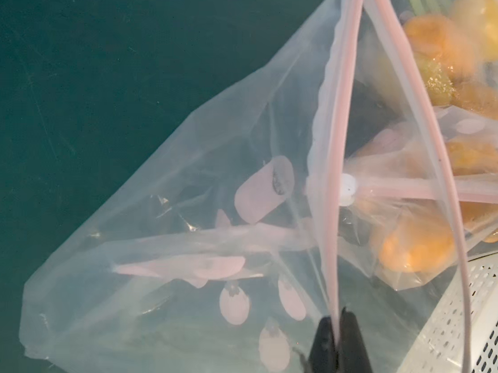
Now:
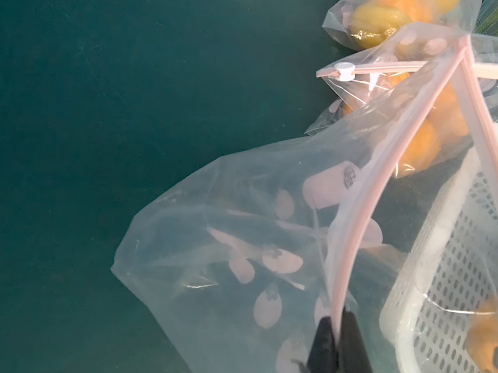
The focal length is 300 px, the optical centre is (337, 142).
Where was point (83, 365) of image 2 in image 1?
out of view
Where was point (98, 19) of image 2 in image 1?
[56, 39]
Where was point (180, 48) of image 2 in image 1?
[156, 84]
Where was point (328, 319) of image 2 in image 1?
on the gripper
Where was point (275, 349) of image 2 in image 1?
out of view
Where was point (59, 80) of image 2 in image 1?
out of view
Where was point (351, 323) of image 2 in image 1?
on the gripper
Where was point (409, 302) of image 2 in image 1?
out of view
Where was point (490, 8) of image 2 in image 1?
out of view
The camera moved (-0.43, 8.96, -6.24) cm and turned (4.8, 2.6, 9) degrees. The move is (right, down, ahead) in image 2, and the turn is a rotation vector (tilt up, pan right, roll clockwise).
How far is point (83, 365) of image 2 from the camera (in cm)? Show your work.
Match in image 1: out of view, so can't triangulate
Depth by eye: about 21.3 cm
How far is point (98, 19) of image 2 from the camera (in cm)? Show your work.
Match in image 1: (56, 39)
Lens distortion: small, but non-square pixels can throw off triangulation
Depth by eye: about 28.2 cm
